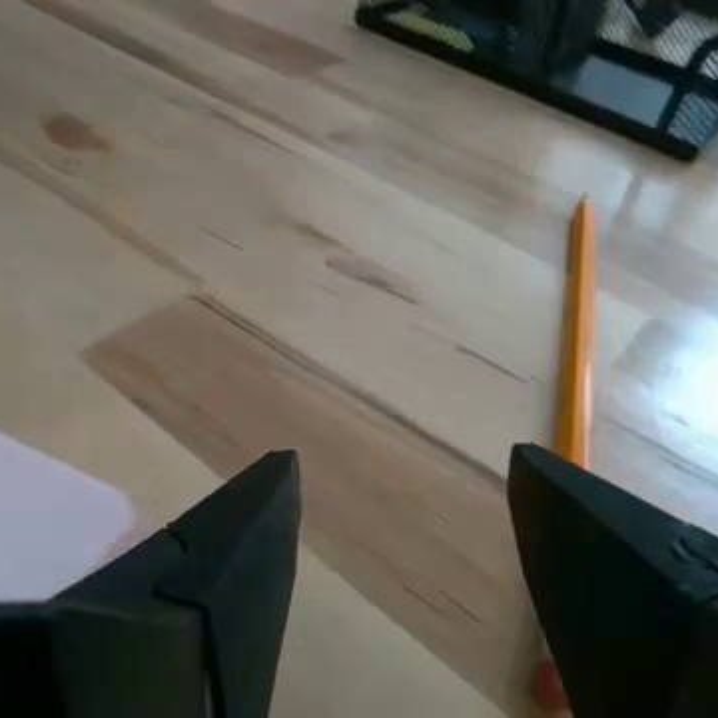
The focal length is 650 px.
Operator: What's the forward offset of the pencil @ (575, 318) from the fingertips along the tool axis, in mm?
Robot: Around 85 mm.
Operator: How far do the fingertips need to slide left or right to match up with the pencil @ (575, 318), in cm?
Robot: Right by 5.4 cm.
